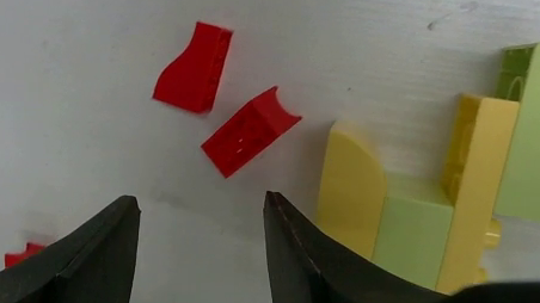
Find the left/right offset of the red lego seen at column 261, row 121 relative to the tips of the gripper. Answer: Right: 2.0 centimetres.
Would the red lego seen at column 261, row 121 remain out ahead of the end effector after it moves 1 centimetre forward? (Y/N) Answer: Y.
